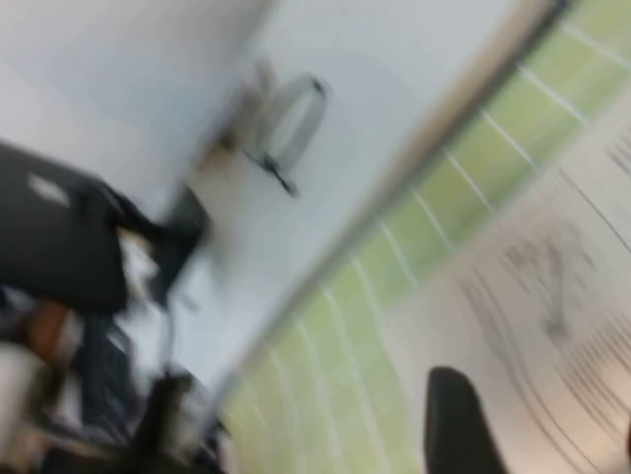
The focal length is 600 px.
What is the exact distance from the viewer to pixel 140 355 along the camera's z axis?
1.070m

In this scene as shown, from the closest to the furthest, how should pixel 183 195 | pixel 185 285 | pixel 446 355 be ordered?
pixel 446 355
pixel 185 285
pixel 183 195

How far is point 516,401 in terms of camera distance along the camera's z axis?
328 millimetres

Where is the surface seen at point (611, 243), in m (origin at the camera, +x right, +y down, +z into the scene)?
(0.161, -0.004, 0.325)

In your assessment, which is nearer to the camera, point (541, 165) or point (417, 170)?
point (541, 165)

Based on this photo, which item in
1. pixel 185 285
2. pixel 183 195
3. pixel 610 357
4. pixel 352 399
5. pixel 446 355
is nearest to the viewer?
pixel 610 357

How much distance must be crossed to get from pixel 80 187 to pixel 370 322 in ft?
2.917

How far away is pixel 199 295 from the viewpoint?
0.946 meters

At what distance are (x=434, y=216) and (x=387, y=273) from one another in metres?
0.062

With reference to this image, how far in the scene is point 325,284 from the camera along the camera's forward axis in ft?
1.945

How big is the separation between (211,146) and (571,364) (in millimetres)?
984

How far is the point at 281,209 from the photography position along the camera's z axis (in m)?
0.803

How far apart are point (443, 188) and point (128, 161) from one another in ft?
3.912

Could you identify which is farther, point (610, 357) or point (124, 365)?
point (124, 365)

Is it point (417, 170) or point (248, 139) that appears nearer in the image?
point (417, 170)

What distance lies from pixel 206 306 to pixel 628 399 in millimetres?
692

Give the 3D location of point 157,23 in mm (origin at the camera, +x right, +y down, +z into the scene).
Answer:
(-343, -499, 1325)

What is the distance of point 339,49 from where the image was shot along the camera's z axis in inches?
33.15

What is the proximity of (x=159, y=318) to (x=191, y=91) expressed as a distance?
62.2 cm

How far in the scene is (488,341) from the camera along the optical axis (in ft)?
1.188

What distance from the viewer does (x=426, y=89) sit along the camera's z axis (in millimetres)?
597

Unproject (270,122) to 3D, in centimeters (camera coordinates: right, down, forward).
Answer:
(-7.0, -20.8, 97.6)

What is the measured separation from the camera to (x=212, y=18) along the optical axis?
4.389 ft
